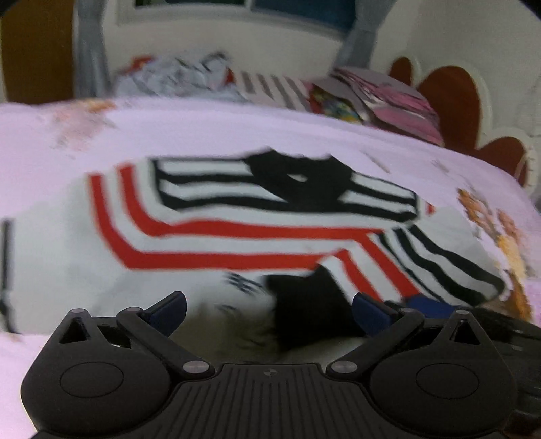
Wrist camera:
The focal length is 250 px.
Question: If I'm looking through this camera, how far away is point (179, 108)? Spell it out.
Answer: four hundred nineteen millimetres

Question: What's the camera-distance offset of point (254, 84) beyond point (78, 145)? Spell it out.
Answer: one thousand forty-six millimetres

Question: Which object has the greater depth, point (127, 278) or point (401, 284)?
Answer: point (401, 284)

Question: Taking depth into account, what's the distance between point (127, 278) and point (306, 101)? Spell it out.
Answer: one thousand four hundred forty-eight millimetres

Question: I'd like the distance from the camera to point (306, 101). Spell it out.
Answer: one thousand three hundred thirty-nine millimetres

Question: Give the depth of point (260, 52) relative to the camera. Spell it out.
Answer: one thousand four hundred forty-three millimetres

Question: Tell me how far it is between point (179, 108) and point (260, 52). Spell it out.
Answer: one thousand four hundred sixty-eight millimetres

